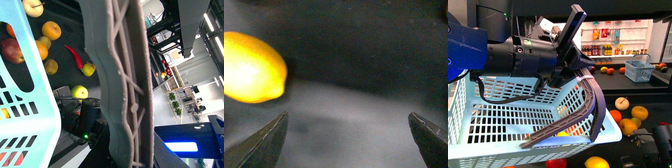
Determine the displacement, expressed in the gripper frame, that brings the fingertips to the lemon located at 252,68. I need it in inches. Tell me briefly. Looks like 3.4 in left, 0.7 in up and 1.8 in forward.
